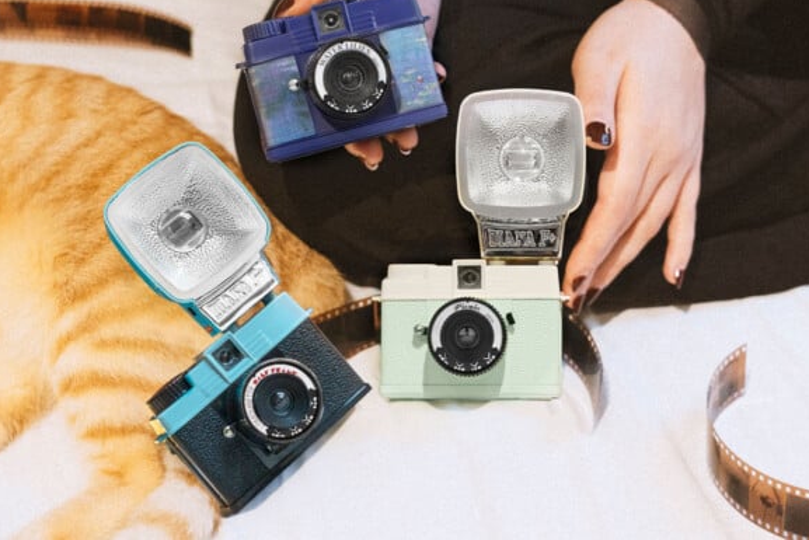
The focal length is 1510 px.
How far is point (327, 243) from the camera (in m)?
0.888
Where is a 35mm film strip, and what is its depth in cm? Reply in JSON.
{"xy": [25, 21], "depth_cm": 98.3}
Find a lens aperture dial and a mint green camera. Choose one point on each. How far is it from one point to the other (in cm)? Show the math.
Lens aperture dial: at (467, 337), depth ≈ 79.7 cm
Mint green camera: at (511, 270), depth ≈ 80.9 cm
Gap across the image ≈ 4.2 cm
Depth gap = 80.9 - 79.7 = 1.2 cm
Distance = sqrt(gap across the image^2 + depth gap^2) = sqrt(4.2^2 + 1.2^2) = 4.4 cm
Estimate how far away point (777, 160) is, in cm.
88.2
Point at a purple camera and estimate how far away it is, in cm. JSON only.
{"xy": [369, 6], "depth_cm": 81.8}
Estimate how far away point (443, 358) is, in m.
0.797
